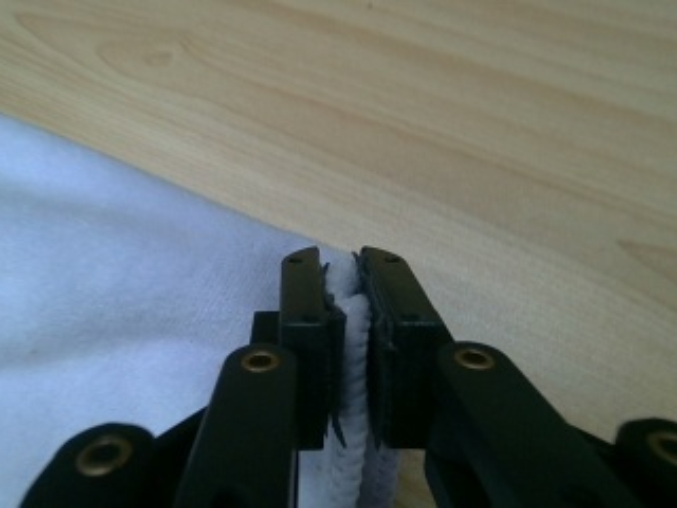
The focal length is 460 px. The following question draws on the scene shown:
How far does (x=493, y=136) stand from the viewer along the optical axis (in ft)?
0.49

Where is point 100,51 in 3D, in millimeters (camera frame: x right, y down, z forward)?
(-87, -74, 161)

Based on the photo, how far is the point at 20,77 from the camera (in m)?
0.16

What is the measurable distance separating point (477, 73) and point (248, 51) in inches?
3.11

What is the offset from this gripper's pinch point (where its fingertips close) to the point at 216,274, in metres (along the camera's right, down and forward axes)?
(-0.031, -0.001, 0.003)

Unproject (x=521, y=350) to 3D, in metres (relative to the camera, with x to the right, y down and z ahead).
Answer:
(0.048, 0.025, 0.124)

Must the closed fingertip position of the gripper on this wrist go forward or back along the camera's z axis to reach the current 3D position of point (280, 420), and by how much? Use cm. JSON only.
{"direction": "back", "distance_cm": 5.5}

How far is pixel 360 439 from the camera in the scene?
0.09 meters

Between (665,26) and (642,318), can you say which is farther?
(665,26)

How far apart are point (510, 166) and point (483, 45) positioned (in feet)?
0.16

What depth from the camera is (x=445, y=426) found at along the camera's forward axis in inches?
2.84

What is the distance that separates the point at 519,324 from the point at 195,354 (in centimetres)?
8.4

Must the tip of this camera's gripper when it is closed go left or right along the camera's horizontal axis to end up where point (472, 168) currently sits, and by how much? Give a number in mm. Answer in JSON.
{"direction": "right", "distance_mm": 41}

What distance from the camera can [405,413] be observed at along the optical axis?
78mm

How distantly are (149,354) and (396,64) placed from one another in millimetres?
122

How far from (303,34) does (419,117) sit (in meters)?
0.05

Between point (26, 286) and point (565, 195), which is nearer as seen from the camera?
point (26, 286)

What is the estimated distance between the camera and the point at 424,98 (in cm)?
15.4

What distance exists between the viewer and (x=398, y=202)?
0.458 ft

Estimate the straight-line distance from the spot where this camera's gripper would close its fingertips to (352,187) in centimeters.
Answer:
4.0

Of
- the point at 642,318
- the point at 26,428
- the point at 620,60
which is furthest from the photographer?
the point at 620,60

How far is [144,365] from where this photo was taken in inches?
4.12

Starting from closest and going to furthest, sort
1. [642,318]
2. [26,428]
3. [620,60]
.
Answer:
[26,428], [642,318], [620,60]

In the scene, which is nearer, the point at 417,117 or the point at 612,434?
the point at 612,434

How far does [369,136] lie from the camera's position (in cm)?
14.8

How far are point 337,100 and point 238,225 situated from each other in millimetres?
54

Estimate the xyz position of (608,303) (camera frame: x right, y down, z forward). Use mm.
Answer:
(72, 13, 129)
